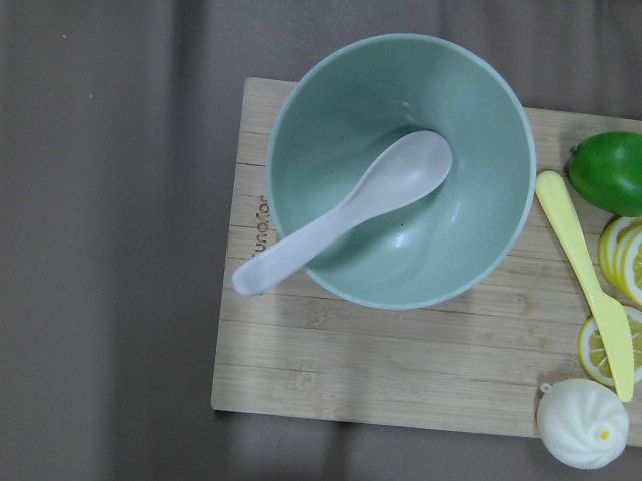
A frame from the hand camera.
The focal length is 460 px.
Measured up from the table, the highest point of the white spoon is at 4.9 inches.
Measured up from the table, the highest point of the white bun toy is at 2.0 inches.
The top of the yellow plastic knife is 0.8 inches above the table.
